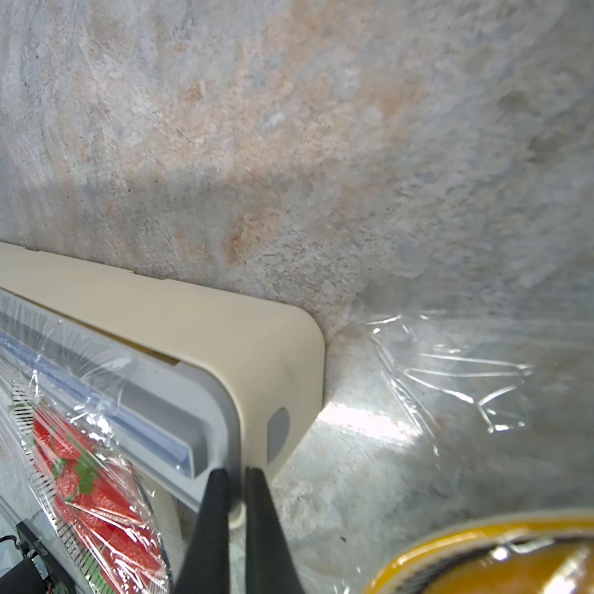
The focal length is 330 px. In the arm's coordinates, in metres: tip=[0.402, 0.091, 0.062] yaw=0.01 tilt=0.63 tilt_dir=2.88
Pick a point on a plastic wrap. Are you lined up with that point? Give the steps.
Plastic wrap: at (42, 370)
Where the gripper would land, going straight down: (289, 439)
Gap right in the image ≈ -0.107 m
Gap up in the image ≈ 0.003 m
Image right, in the arm's axes = (cos(yaw), sin(yaw)) = (cos(0.01), sin(0.01)) = (1.000, 0.010)
Image up, in the arm's axes = (-sin(yaw), cos(yaw)) = (-0.010, 1.000)
Move = gap right × image right + gap up × image up = -0.107 × (1.000, 0.010) + 0.003 × (-0.010, 1.000) = (-0.107, 0.002) m
Target = tip + move = (0.402, 0.091) + (-0.107, 0.002) = (0.295, 0.093) m
Length of the move = √((-0.107)² + 0.002²) = 0.107 m
Lined up (within 0.02 m)? 0.107 ≥ 0.02, so no
